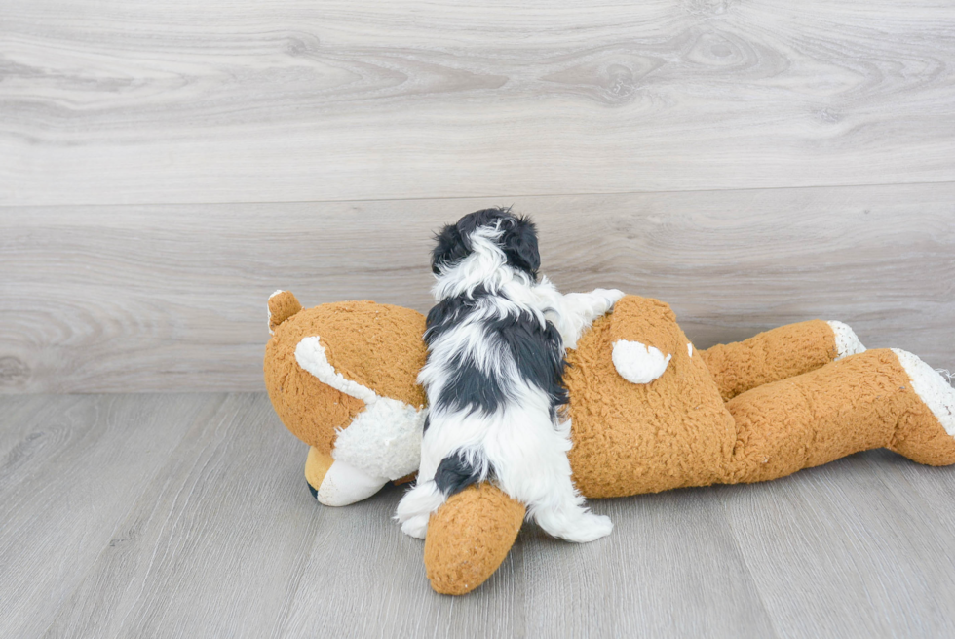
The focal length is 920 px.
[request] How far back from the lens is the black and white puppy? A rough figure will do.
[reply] about 665 millimetres
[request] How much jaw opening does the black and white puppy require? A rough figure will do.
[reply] about 105 millimetres
